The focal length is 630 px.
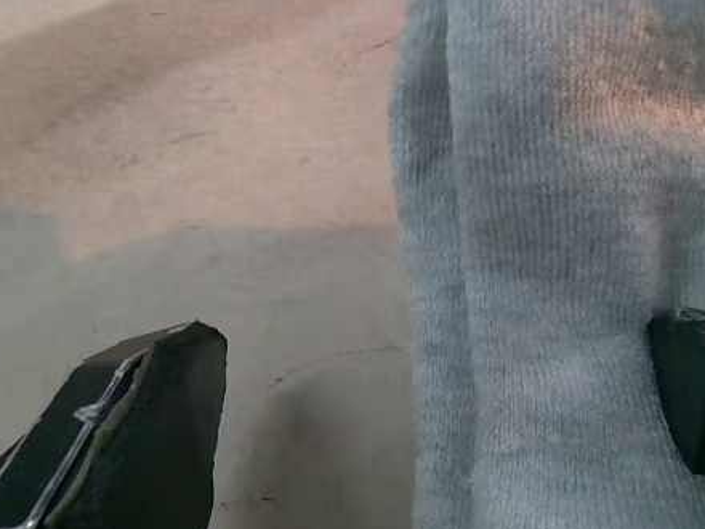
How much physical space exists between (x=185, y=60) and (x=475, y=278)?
12.6cm

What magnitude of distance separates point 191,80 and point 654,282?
132 millimetres

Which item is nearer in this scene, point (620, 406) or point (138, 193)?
point (620, 406)

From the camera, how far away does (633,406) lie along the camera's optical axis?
88 mm

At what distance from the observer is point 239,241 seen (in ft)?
0.437

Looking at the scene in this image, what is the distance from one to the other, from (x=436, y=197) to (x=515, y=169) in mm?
14

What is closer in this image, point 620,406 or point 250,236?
point 620,406

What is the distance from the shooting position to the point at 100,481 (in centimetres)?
6.2

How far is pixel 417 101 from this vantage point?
97mm

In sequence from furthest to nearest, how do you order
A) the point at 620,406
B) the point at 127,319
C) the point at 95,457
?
the point at 127,319 > the point at 620,406 > the point at 95,457

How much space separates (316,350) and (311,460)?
0.020 metres

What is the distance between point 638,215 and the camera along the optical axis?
0.298ft

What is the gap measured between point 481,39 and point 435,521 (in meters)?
0.068

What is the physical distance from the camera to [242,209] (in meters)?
0.139

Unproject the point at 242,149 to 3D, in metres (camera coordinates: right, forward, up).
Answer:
(-0.026, 0.152, 0.027)

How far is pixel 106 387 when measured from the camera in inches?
2.89

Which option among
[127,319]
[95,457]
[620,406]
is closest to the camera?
[95,457]

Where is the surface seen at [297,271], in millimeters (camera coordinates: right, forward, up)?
(-11, 125, -1)

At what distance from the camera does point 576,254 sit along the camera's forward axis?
0.296 ft

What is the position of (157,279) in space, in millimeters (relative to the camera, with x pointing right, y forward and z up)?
(-40, 132, -3)

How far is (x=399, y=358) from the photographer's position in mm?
112

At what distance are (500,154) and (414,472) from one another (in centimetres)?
5.2

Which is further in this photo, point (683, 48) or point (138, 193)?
point (138, 193)
